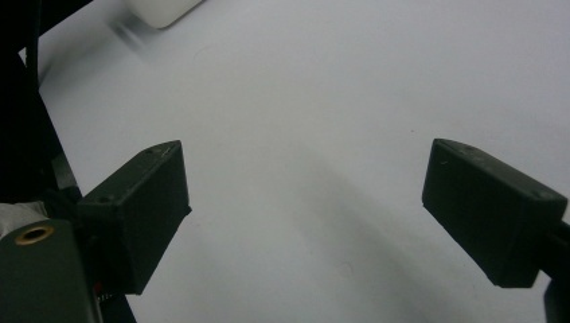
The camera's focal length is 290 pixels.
1. Which of the point at column 363, row 97 and the point at column 463, row 175 is at the greater distance from the camera?
A) the point at column 463, row 175 B) the point at column 363, row 97
B)
2. The point at column 192, row 55 nearer to the lens than the point at column 164, row 133?
A) No B) Yes
A)
3. Tell me the distance from the camera to the point at column 182, row 256.
A) 175 millimeters B) 50 millimeters C) 94 millimeters
A)
4. Distance between the point at column 192, row 55 and the point at column 463, row 175 please
A) 277 millimeters B) 621 millimeters C) 185 millimeters D) 415 millimeters
A)
5. Report the point-to-point distance between the point at column 164, row 133 and the point at column 363, row 97.
A) 334 millimeters B) 77 millimeters C) 160 millimeters
C)
6. Based on this photo, what's the distance between the point at column 105, row 90 and the point at column 113, row 20?
A) 294 millimeters B) 156 millimeters
B)
